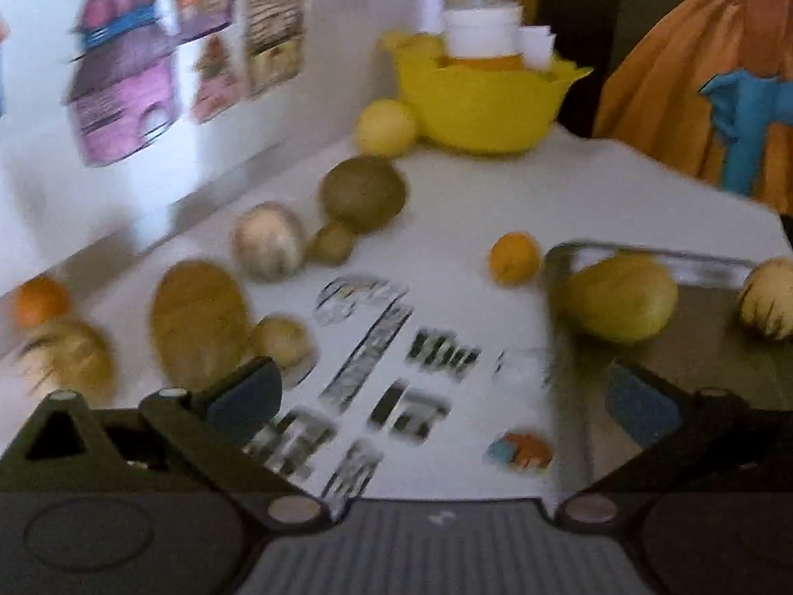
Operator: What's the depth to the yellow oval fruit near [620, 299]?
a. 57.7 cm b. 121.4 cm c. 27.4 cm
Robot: c.
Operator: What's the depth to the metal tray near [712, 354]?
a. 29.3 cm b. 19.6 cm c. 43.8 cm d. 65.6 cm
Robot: a.
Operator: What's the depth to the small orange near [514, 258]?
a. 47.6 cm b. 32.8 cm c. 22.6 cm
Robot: b.
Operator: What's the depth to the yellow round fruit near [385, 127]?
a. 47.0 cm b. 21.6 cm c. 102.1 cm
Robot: a.
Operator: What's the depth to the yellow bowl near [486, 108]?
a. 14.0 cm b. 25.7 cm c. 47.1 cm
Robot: c.
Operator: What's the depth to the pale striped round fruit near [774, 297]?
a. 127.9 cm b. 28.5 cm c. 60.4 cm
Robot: b.
